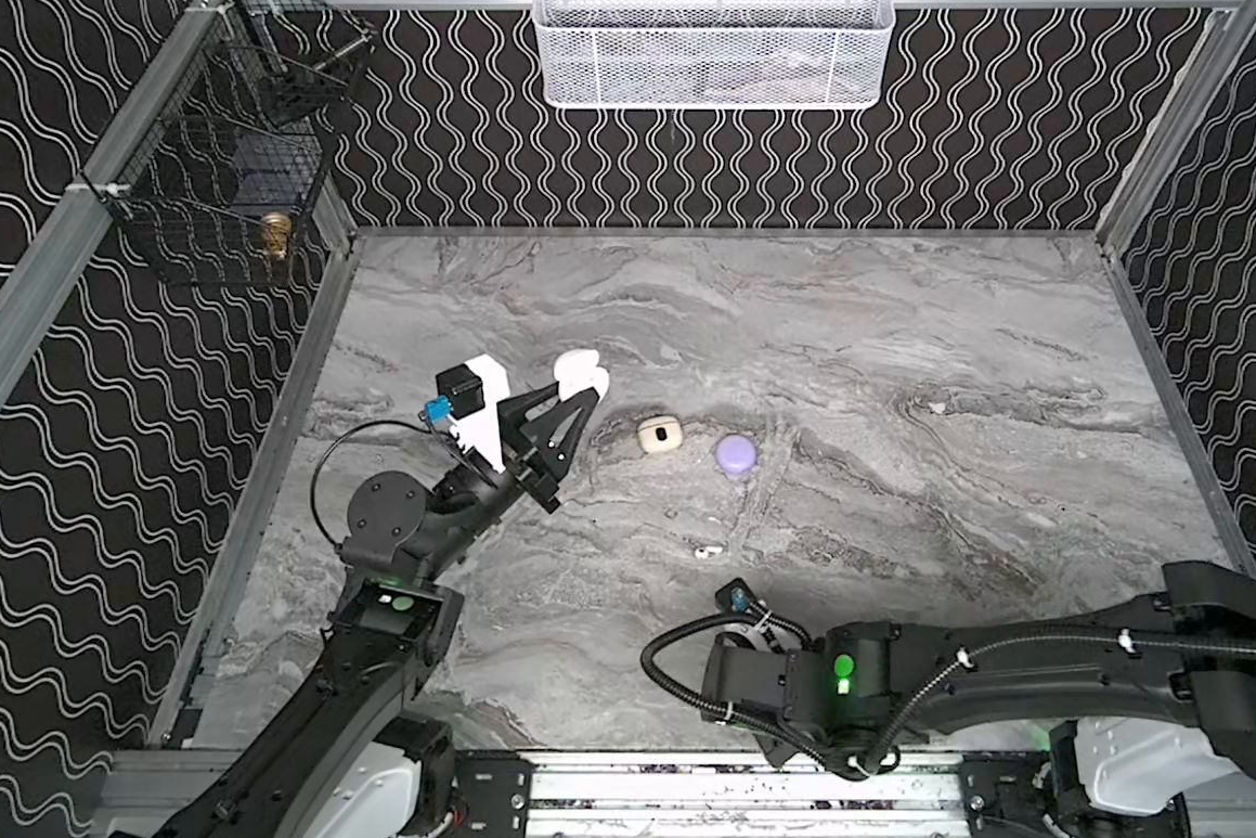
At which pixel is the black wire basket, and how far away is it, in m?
(218, 171), 0.955 m
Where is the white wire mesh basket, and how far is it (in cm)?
(637, 40), 103.8 cm
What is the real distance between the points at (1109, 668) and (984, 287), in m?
0.775
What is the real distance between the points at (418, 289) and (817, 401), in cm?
58.5
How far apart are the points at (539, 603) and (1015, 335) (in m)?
0.718
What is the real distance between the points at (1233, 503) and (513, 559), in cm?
87.7
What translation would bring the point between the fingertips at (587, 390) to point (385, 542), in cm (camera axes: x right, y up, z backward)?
-12.5, -9.4, 15.2
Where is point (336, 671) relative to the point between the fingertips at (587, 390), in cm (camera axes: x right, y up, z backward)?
-15.5, -18.1, 16.1
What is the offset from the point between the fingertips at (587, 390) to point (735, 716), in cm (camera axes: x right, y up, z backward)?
12.4, -23.2, 11.9
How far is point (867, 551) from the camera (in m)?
0.918
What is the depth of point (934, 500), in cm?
96.3
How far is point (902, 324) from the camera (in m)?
1.125
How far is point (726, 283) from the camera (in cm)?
117.3
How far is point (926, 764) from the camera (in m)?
0.794
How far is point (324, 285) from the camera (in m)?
1.228
